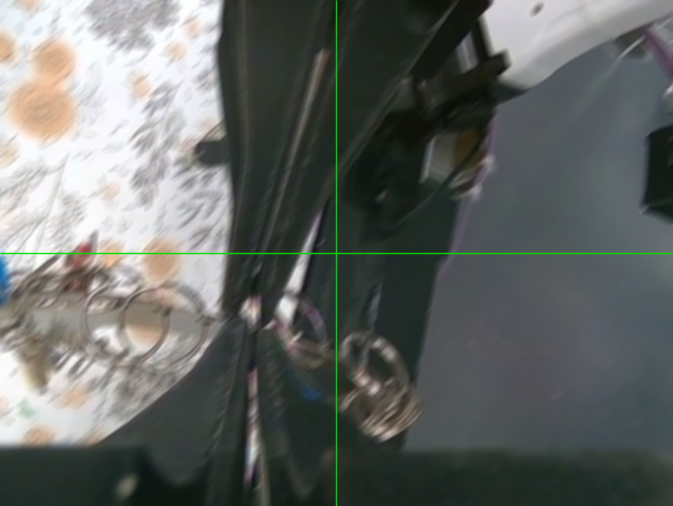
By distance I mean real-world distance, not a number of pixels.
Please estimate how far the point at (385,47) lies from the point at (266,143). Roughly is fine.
~3 centimeters.
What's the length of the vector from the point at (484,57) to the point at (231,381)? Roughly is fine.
~42 centimeters.
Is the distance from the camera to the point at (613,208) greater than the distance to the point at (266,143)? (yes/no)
Yes.
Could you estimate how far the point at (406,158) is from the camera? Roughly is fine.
~59 centimeters.
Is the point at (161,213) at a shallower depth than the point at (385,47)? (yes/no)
No.
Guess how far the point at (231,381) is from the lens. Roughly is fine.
~10 centimeters.
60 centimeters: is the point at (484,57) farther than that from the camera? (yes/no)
No.
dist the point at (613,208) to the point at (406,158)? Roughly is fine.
~28 centimeters.
